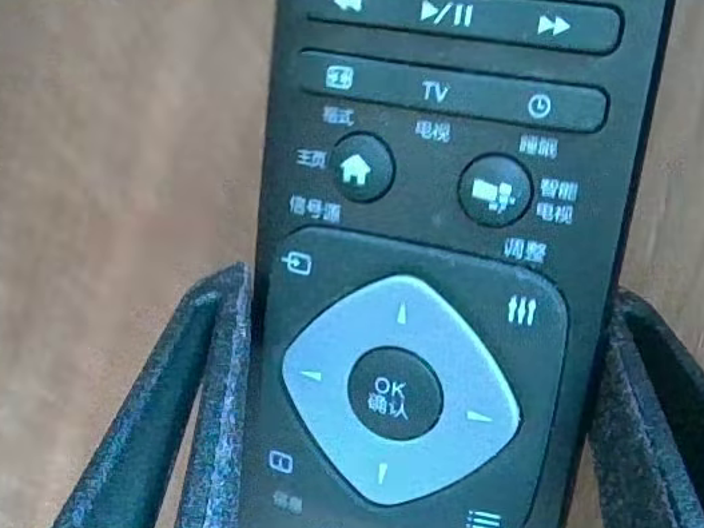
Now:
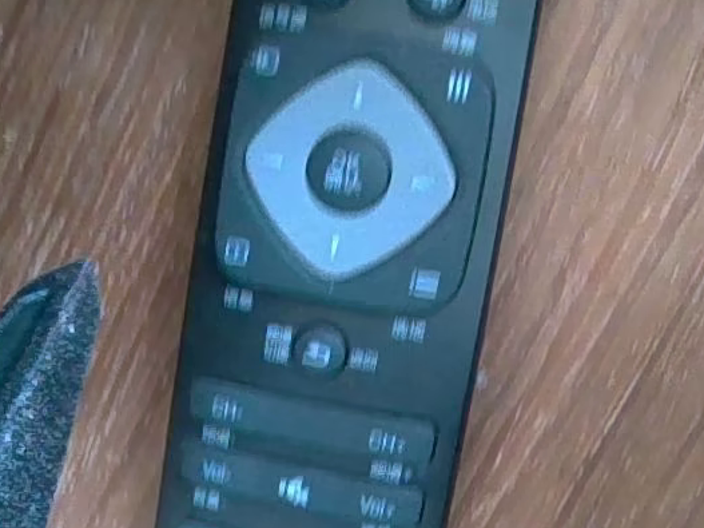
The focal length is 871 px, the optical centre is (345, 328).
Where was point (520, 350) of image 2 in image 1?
hidden
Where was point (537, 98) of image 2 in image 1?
hidden
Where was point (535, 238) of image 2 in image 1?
hidden
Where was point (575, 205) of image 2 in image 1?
hidden
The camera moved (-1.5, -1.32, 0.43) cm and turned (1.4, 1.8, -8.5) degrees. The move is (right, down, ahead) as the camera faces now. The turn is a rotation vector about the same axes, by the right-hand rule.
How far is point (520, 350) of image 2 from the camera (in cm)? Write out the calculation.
Same point in image 1: hidden, so can't triangulate
Depth ≈ 15.5 cm
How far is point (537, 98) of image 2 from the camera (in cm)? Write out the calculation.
Same point in image 1: hidden, so can't triangulate
Depth ≈ 15.0 cm
